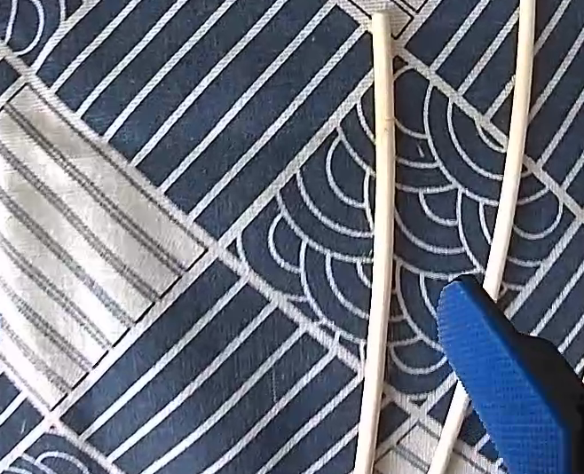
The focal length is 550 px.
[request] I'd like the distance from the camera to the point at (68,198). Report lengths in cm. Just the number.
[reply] 14.3
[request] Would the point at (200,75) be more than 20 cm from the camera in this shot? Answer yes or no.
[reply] no
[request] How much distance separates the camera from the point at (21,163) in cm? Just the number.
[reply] 14.2
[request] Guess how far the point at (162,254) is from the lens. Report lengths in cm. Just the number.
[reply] 14.5
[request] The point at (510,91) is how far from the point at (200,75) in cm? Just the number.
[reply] 8.9
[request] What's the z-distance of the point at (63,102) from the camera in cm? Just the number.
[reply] 14.1
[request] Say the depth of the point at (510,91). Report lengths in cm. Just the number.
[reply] 14.5
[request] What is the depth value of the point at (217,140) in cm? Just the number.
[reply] 14.3
